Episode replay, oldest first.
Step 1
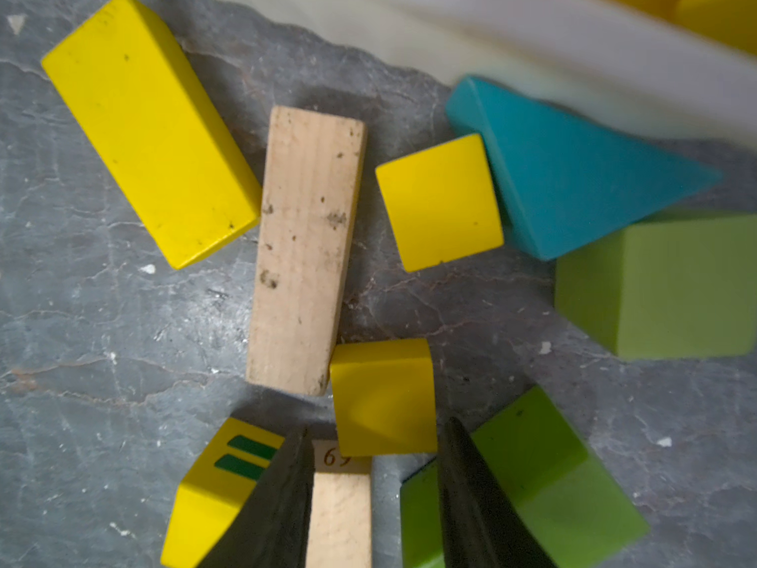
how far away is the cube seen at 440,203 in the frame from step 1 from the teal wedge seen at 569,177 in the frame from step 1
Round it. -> 3 centimeters
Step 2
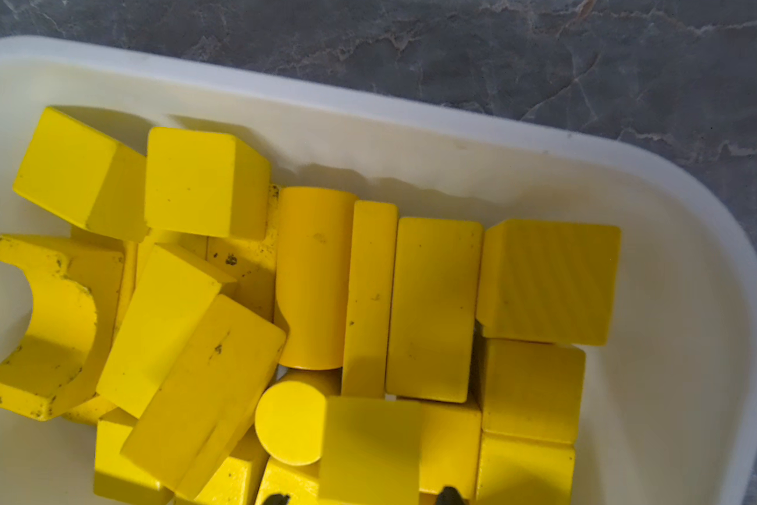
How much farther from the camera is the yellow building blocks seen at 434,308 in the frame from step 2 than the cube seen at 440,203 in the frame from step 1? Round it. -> 6 centimeters
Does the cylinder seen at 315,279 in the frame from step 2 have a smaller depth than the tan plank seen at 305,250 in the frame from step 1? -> no
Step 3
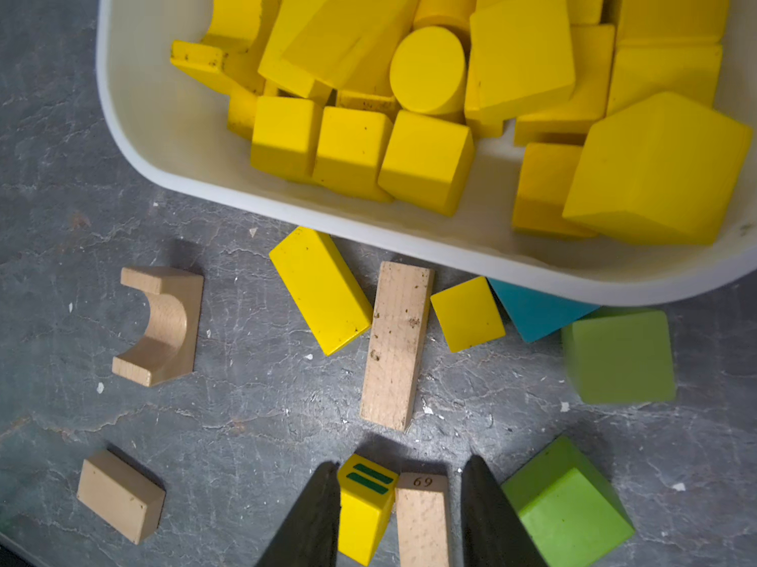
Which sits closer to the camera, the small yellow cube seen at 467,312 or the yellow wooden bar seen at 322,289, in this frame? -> the small yellow cube
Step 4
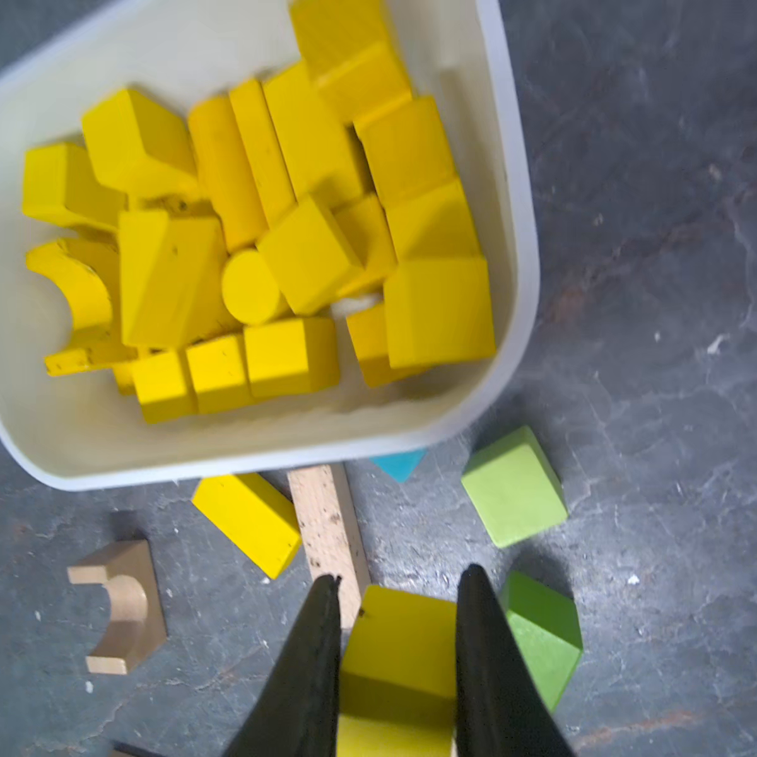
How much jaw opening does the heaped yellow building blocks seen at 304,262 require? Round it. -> 3 centimeters
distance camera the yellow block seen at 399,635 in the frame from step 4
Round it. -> 8 centimeters
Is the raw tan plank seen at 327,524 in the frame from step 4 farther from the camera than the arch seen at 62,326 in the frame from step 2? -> yes
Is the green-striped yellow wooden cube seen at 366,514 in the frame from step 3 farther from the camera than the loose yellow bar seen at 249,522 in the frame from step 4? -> no
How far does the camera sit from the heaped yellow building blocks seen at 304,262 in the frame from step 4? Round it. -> 17 centimeters
